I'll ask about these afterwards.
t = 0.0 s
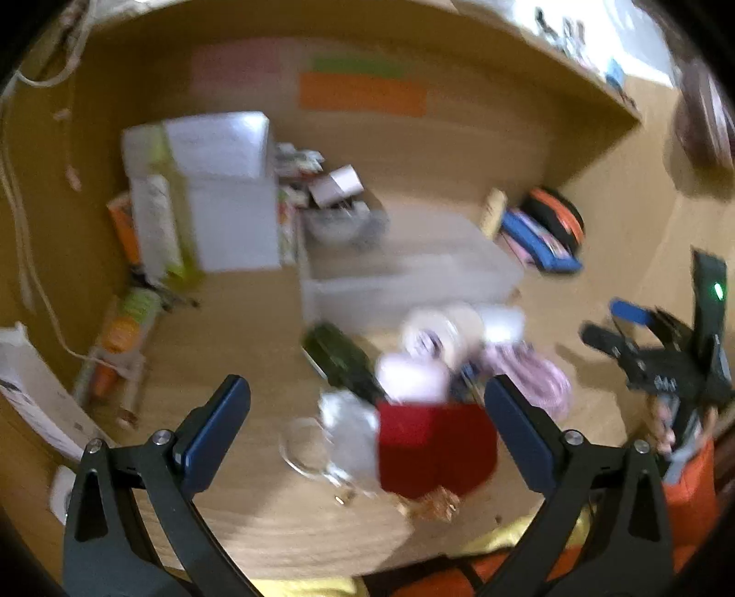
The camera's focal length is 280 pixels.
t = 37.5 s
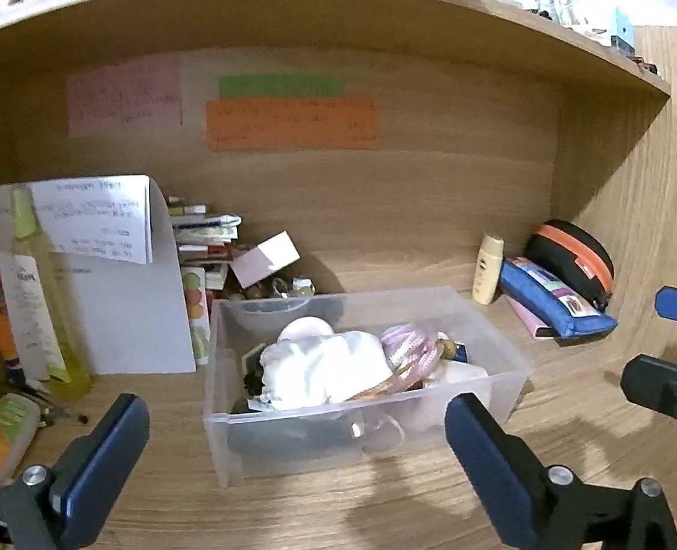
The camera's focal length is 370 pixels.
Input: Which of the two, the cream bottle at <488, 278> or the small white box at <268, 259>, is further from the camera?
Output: The farther one is the cream bottle.
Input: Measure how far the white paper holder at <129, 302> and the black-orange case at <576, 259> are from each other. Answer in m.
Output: It comes to 0.538 meters.
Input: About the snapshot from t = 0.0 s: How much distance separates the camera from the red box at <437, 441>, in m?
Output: 0.144 meters, roughly.
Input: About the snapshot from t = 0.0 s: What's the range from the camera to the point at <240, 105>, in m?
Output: Roughly 0.329 meters.
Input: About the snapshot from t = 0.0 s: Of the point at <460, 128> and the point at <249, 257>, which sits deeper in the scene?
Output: The point at <460, 128> sits farther back.
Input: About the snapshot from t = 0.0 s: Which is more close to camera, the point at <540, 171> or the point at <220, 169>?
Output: Looks like the point at <220, 169>.
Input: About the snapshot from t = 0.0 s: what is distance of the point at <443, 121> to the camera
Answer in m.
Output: Approximately 0.415 meters.
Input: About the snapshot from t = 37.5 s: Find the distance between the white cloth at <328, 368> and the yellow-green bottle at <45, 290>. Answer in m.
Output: Close to 0.259 meters.
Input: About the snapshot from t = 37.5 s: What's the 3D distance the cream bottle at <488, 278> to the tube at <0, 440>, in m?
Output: Roughly 0.611 meters in a straight line.
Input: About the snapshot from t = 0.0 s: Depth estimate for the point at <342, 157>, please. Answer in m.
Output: Looks like 0.428 meters.
